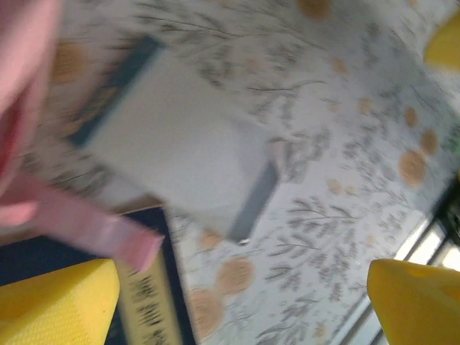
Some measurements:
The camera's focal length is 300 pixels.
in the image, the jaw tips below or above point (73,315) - Above.
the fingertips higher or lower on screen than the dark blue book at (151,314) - Higher.
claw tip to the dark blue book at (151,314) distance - 0.141 meters.
